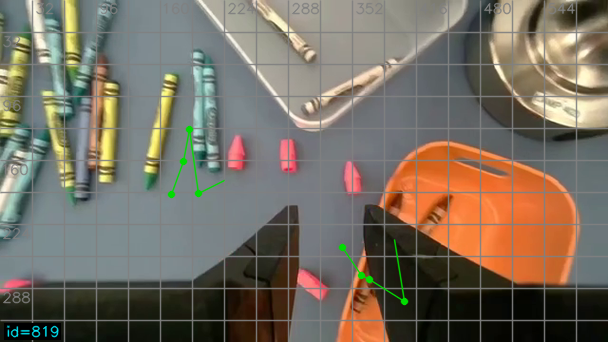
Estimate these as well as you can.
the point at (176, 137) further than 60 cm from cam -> no
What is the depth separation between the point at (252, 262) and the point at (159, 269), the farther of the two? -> approx. 17 cm
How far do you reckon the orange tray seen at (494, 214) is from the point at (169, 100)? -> approx. 26 cm
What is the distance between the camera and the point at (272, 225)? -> approx. 9 cm
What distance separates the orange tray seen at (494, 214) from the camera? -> approx. 22 cm
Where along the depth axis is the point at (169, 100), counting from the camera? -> approx. 24 cm
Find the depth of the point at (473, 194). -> approx. 22 cm
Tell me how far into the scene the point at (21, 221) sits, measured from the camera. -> approx. 24 cm
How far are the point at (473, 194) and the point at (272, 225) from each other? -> approx. 19 cm
